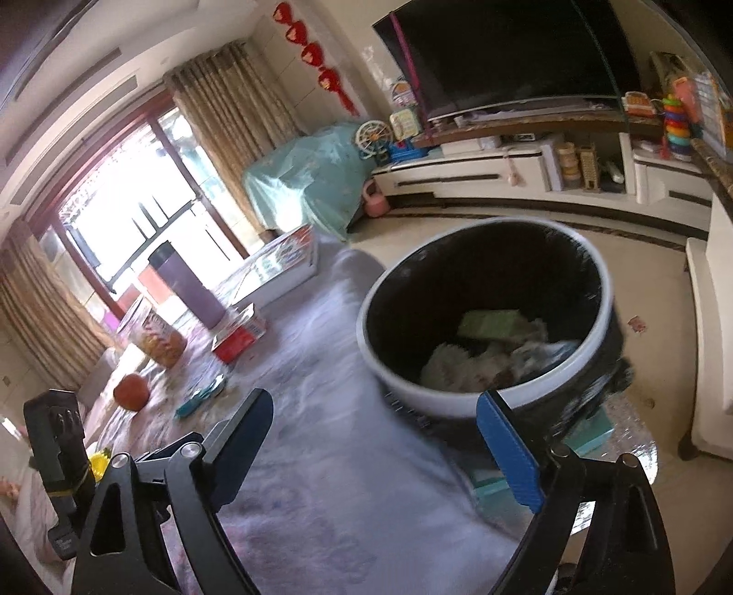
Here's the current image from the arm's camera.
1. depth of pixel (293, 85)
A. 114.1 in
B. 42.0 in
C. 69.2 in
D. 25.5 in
C
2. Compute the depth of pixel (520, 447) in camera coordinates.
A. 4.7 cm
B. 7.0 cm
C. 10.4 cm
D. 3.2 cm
B
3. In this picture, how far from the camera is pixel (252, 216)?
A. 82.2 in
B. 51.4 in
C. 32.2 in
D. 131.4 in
A
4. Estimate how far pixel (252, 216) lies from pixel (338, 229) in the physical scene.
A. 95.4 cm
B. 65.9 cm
A
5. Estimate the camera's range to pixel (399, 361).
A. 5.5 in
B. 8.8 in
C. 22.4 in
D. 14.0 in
B
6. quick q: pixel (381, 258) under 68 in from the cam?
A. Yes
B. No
A
